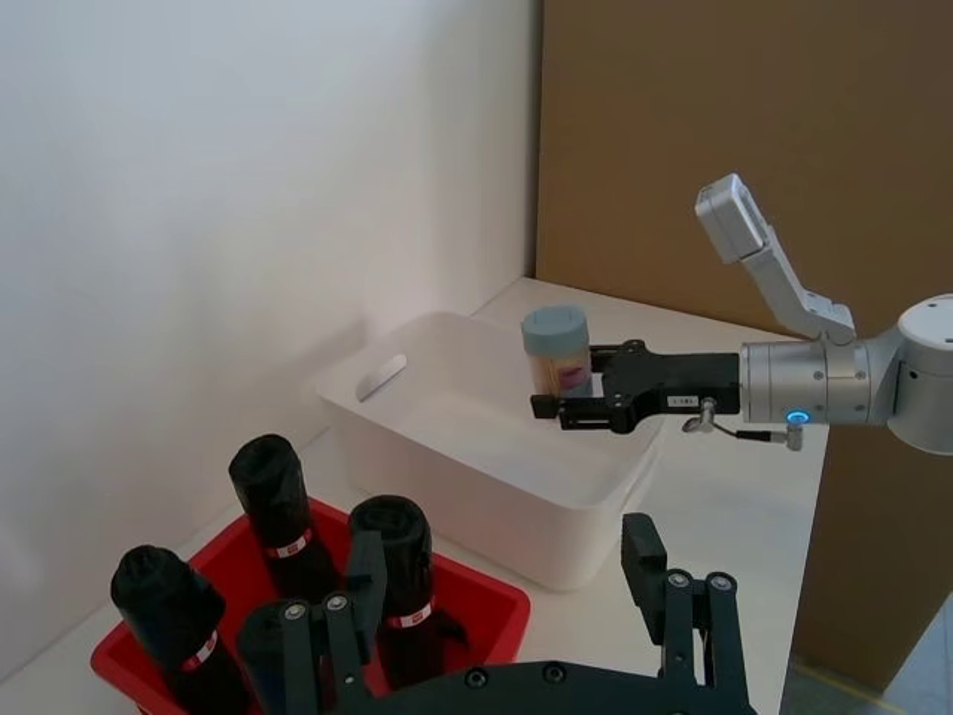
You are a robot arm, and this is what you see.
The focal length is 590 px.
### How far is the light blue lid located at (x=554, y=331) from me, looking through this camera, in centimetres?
42.7 centimetres.

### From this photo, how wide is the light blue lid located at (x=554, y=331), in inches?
1.9 inches.

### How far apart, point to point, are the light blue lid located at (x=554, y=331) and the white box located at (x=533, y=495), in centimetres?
11.9 centimetres.

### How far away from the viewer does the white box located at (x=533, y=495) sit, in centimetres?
42.2 centimetres.

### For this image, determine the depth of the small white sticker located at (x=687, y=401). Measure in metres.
0.410 metres.

